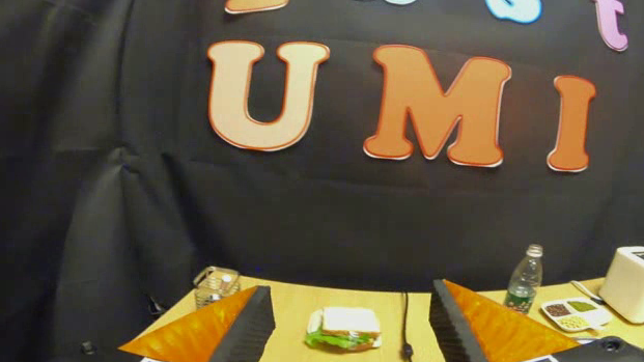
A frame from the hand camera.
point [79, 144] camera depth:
26 in
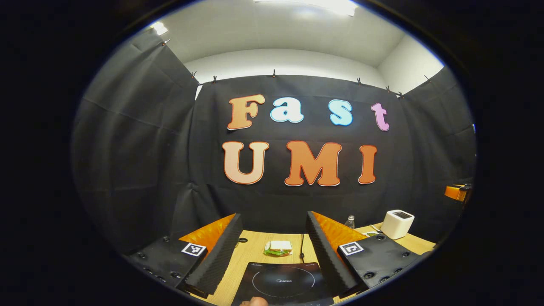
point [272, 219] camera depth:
32 in
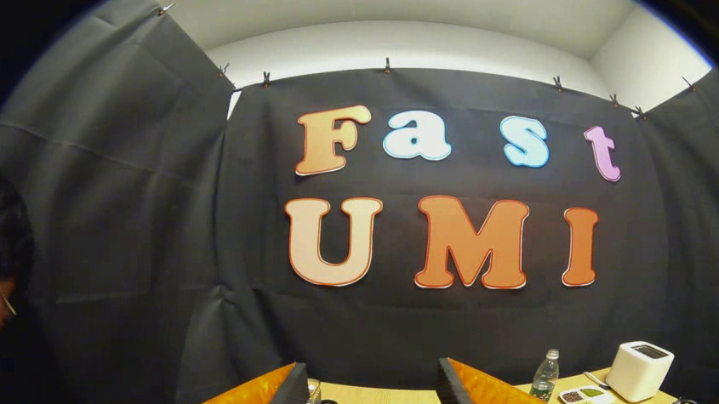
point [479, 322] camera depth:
28 in
